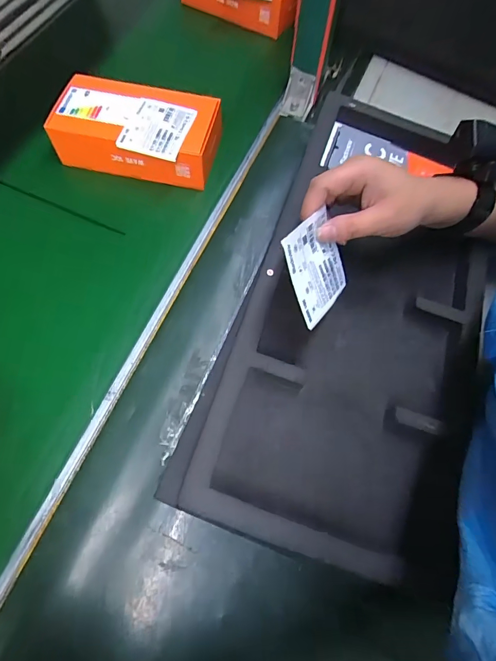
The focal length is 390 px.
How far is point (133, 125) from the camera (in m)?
0.460
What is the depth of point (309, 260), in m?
0.323
